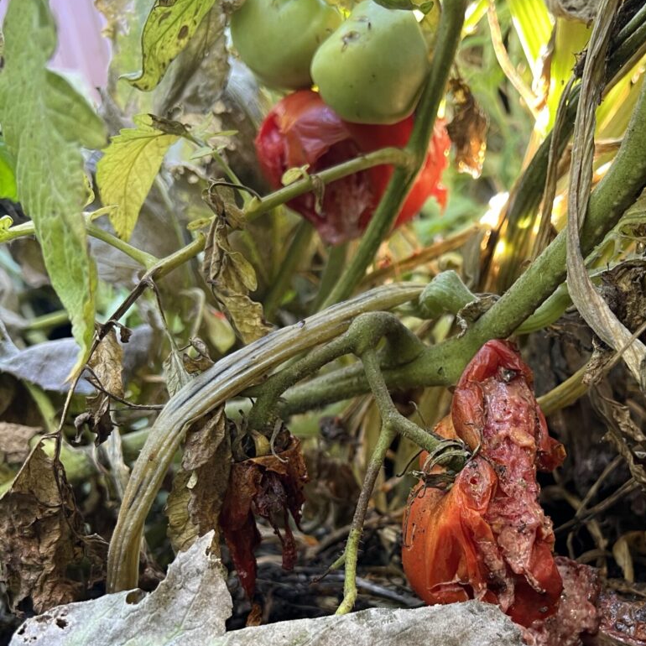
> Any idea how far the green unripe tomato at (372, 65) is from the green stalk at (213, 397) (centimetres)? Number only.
16.7
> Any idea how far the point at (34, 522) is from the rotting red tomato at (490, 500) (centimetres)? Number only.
18.4
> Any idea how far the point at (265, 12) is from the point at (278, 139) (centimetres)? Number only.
6.5
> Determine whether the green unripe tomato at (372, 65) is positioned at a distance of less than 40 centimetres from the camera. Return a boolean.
False
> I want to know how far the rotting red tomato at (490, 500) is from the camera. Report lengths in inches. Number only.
16.4
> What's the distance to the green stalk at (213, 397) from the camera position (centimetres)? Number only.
45.1
